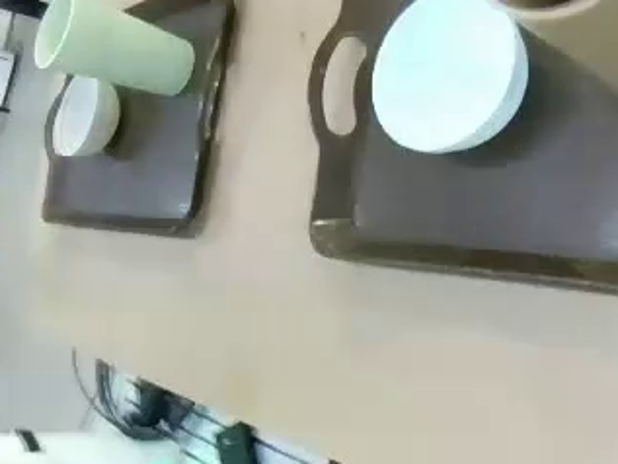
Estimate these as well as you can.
The range from the camera to the pale blue bowl located at (451, 67) is 44.7 cm.
The distance between the camera and the white bowl located at (84, 121) comes out to 84.5 cm.
The image puts the spot at (61, 244) at a depth of 96.0 cm.
Of the light green tumbler located at (114, 45) and the spot at (562, 303), the one with the larger depth is the light green tumbler located at (114, 45).
The depth of the spot at (34, 69) is 365.4 cm.
The range from the camera to the spot at (445, 100) is 44.6 cm.
